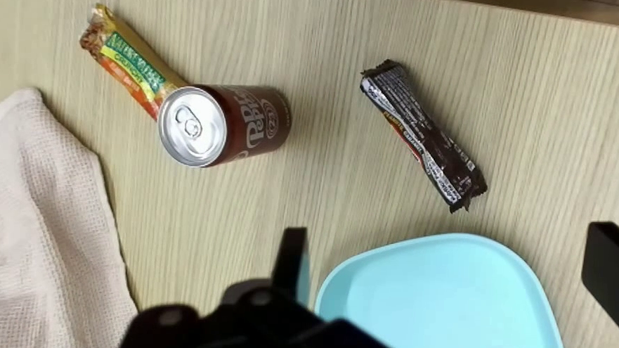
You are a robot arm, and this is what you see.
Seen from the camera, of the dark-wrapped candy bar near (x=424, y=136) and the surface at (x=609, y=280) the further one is the dark-wrapped candy bar near (x=424, y=136).
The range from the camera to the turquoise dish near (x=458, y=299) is 16 inches.
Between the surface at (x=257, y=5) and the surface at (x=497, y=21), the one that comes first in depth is the surface at (x=497, y=21).
